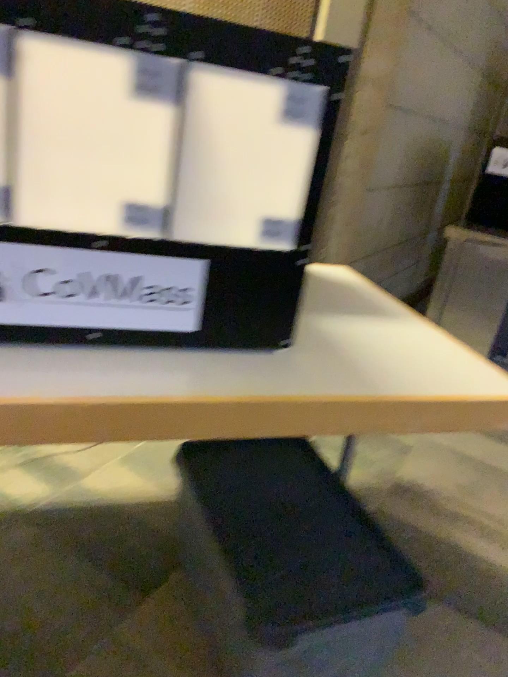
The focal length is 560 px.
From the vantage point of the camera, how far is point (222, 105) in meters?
0.85

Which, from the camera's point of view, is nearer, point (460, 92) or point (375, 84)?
point (375, 84)

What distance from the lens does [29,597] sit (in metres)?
1.33

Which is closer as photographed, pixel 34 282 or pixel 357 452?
pixel 34 282

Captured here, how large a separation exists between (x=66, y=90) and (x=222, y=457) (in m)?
0.95

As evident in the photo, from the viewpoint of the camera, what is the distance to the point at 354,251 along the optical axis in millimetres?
2646

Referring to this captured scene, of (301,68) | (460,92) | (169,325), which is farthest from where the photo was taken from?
(460,92)

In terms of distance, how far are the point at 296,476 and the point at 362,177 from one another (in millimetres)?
1430

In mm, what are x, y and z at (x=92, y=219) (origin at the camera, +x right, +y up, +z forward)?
(-246, 171, 859)

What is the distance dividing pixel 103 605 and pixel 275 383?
2.65ft

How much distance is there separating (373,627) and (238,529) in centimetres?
32

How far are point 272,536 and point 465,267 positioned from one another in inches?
80.5

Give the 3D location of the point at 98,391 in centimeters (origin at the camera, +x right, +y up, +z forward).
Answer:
(-23, -9, 81)

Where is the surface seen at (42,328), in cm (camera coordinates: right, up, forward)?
(-35, 1, 92)

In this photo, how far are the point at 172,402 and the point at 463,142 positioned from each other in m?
4.39

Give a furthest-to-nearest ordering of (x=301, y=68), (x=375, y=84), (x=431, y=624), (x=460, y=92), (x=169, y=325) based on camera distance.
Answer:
(x=460, y=92) > (x=375, y=84) > (x=431, y=624) > (x=169, y=325) > (x=301, y=68)

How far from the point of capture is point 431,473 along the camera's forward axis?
7.00 feet

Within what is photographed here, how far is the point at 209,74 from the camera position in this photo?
0.82 meters

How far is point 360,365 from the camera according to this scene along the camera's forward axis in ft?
3.50

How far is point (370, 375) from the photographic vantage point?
1032 mm

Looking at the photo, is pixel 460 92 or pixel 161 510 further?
pixel 460 92

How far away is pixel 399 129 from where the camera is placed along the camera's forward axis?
9.69 feet

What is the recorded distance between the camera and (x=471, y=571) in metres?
1.66
